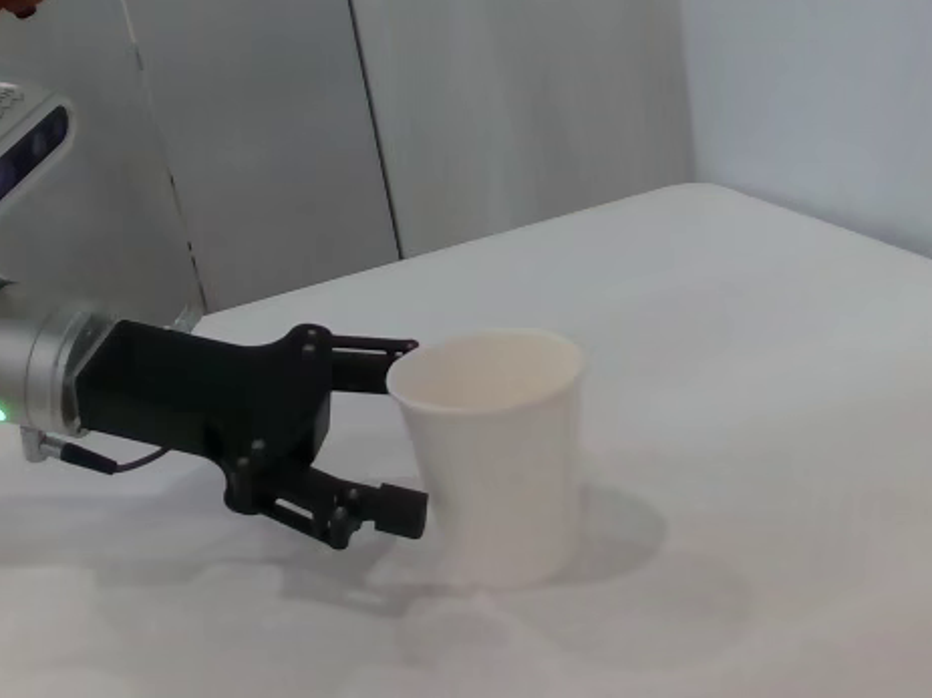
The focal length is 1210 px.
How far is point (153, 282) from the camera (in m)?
2.135
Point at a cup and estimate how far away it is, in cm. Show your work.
Location: (522, 526)
Endpoints: (485, 332), (485, 586)
Size in pixels = 586 - 332 = 254 px
True size ≈ 9.8 cm
Depth = focal length · true size / size in pixels = 1210 · 9.8 / 254 = 46.7 cm
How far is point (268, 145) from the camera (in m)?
2.115
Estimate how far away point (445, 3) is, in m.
1.639
